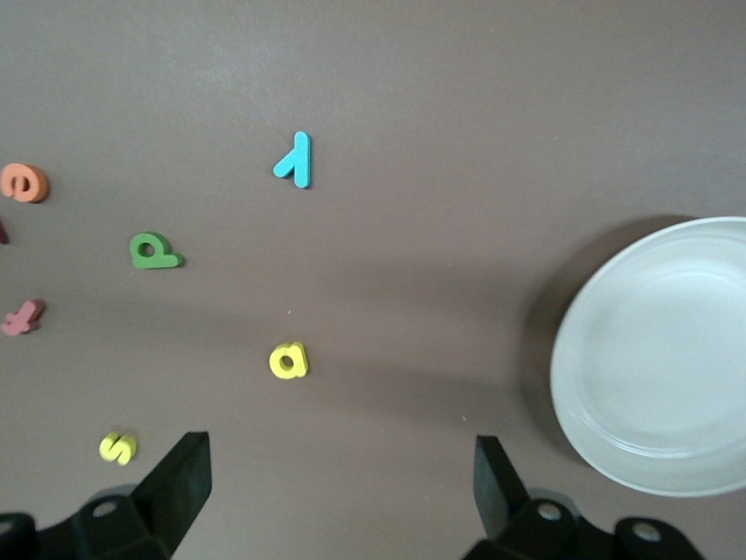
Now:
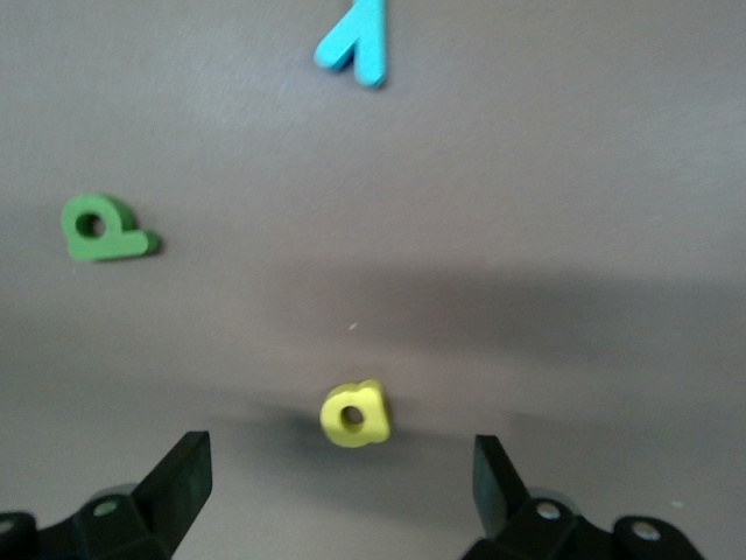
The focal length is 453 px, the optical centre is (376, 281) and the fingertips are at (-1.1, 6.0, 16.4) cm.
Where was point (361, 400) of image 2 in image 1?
[292, 353]
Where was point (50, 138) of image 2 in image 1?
[125, 200]
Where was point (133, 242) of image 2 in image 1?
[170, 259]
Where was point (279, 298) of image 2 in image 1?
[249, 294]
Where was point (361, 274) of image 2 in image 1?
[295, 284]
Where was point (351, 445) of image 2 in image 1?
[285, 377]
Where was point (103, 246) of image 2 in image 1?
[152, 261]
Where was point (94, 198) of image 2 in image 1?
[149, 235]
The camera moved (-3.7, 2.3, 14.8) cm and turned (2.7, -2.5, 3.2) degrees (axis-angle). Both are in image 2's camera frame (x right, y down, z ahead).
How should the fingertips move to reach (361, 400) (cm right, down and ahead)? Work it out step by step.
Match in image 1: (292, 353)
Lens distortion: small
Without the rotation = (292, 353) rotated by (-2.7, 2.5, -3.2) degrees = (316, 379)
Shift in x = 316 - 361 = -45 px
Pixels from centre = 316 - 376 = -60 px
Depth = (focal length * move right - pixels from centre * move ahead) / shift = (453 * (-3.7) - (-60) * 14.8) / (-45) = (-1676.1 - (-888)) / (-45) = -788.1 / (-45) = 17.5 cm
Right of the camera = (x - centre x) * depth / focal length = (361 - 376) * 17.5 / 453 = -0.6 cm
Down from the camera = (y - centre y) * depth / focal length = (400 - 281) * 17.5 / 453 = 4.6 cm
From the fingertips = (right, down, depth) - fingertips = (-0.6, 4.6, 17.5) - (-1.1, 6.0, 16.4) = (0.5, -1.4, 1.1) cm
Would closing now pinch that exact spot? maybe
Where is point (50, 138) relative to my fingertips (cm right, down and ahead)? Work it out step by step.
Match in image 1: (125, 200)
Lens distortion: small
Without the rotation = (125, 200) rotated by (-2.7, 2.5, -3.2) degrees = (148, 237)
Shift in y = 237 - 138 = 99 px
Pixels from centre = 237 - 281 = -44 px
Depth = (focal length * move down - pixels from centre * move ahead) / shift = (453 * 2.3 - (-44) * 14.8) / 99 = (1041.9 - (-651.2)) / 99 = 1693.1 / 99 = 17.1 cm
Right of the camera: about -12.5 cm
Down from the camera: about -5.5 cm
From the fingertips = (right, down, depth) - fingertips = (-12.5, -5.5, 17.1) - (-1.1, 6.0, 16.4) = (-11.4, -11.5, 0.7) cm
Would closing now pinch that exact spot? no
